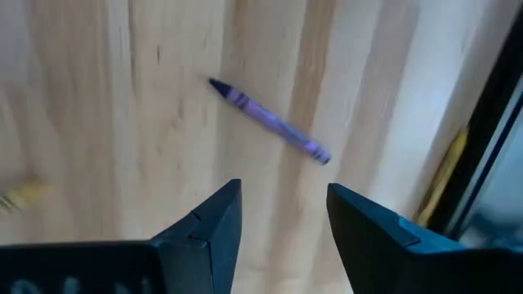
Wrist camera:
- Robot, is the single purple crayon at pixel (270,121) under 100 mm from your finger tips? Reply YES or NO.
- YES.
